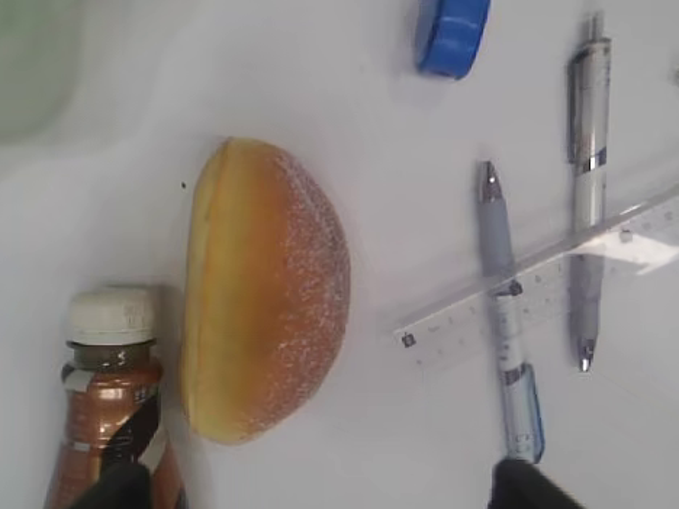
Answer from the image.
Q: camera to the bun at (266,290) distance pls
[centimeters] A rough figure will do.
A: about 24 centimeters
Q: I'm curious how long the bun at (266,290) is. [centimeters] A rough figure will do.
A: about 11 centimeters
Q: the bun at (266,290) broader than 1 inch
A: yes
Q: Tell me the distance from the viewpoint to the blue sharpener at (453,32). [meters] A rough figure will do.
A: about 0.26 meters
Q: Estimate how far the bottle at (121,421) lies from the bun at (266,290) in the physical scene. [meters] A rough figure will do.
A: about 0.08 meters
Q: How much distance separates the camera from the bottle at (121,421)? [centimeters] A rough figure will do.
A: about 26 centimeters
